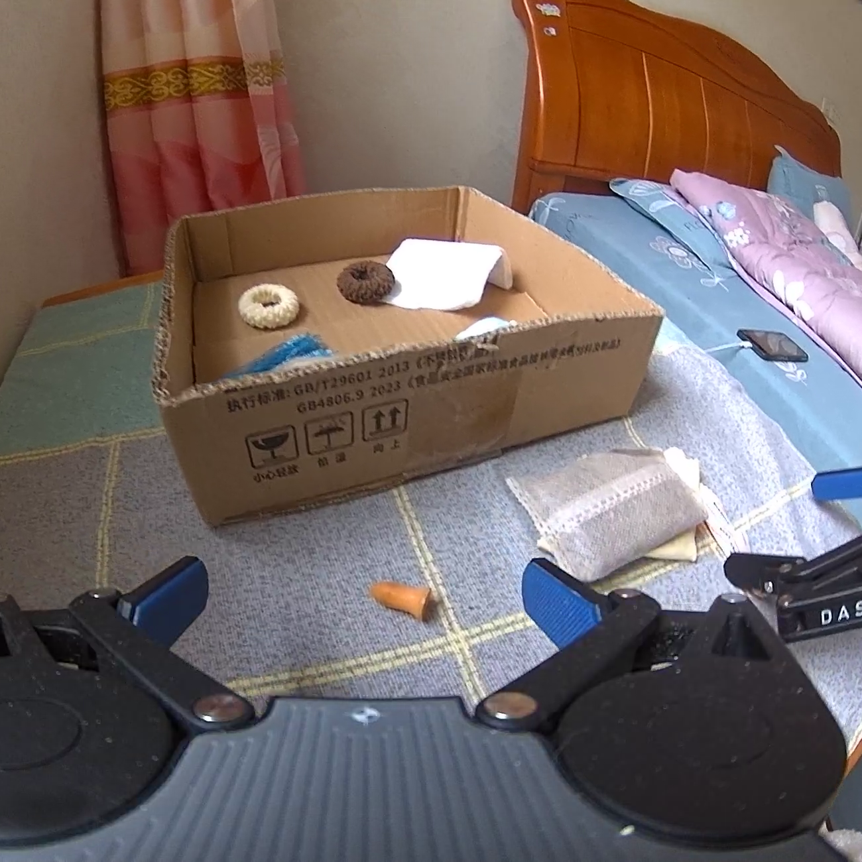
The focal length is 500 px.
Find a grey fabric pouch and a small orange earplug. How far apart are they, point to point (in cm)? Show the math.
Grey fabric pouch: pixel (608, 507), depth: about 20.4 cm
Small orange earplug: pixel (412, 600), depth: about 18.9 cm
Offset across the image: about 9.7 cm
Depth offset = 20.4 - 18.9 = 1.5 cm
Distance = sqrt(offset across the image^2 + depth offset^2) = sqrt(9.7^2 + 1.5^2) = 9.8 cm
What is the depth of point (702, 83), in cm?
93.1
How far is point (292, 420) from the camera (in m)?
0.193
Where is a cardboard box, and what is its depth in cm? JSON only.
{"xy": [405, 402], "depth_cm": 20.7}
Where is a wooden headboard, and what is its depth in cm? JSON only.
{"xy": [630, 91], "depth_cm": 92.6}
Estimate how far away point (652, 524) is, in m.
0.195
